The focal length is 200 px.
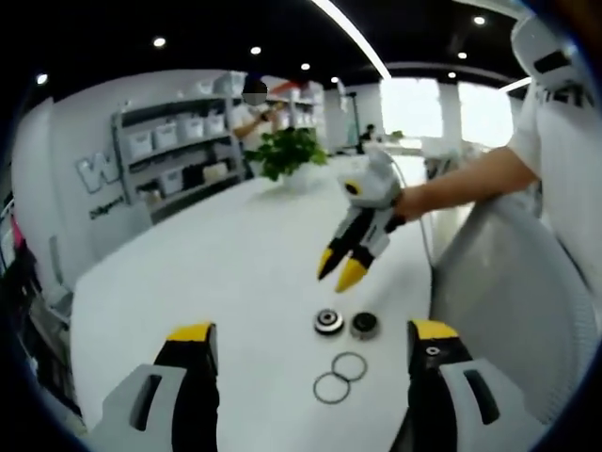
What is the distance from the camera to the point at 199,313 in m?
0.32

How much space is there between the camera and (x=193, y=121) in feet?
5.59

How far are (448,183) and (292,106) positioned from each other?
11.715 feet

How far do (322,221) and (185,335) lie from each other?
53.7 centimetres

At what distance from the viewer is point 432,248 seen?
40.2 centimetres

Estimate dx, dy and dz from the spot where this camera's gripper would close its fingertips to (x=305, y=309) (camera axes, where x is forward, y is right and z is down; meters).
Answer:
(0.197, -0.007, 0.069)

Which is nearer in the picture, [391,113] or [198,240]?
[198,240]

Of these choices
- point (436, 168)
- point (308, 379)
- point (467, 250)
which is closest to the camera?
point (308, 379)

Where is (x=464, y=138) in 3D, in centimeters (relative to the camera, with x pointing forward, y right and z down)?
(331.7, 375.6, -223.0)

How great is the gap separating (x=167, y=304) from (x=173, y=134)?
2069 mm

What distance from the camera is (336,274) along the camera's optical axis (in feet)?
1.25

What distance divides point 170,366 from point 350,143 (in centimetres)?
226.0

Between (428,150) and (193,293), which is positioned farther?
(428,150)

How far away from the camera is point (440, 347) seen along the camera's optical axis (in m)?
0.07

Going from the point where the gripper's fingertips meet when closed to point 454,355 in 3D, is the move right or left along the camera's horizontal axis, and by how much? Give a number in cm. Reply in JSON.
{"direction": "right", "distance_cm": 6.2}

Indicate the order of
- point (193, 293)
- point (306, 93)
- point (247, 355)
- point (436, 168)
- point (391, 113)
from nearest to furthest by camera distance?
point (247, 355)
point (193, 293)
point (436, 168)
point (306, 93)
point (391, 113)

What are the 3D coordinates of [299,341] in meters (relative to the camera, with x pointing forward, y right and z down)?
(0.258, -0.011, 0.157)

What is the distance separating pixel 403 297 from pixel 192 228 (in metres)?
0.77

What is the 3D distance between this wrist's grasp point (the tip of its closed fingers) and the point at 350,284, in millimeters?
147

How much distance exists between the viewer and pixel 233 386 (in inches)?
7.63

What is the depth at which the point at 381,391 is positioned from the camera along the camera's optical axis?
17.0 centimetres

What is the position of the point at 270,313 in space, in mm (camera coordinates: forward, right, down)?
(314, -62, 136)

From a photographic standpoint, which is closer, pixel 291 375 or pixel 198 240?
pixel 291 375

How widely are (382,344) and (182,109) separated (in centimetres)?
281.4

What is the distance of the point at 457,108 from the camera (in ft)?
10.11

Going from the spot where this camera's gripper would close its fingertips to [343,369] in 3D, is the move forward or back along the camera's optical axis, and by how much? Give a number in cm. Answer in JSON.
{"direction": "forward", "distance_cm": 9.3}

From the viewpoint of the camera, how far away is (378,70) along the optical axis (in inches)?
124.96
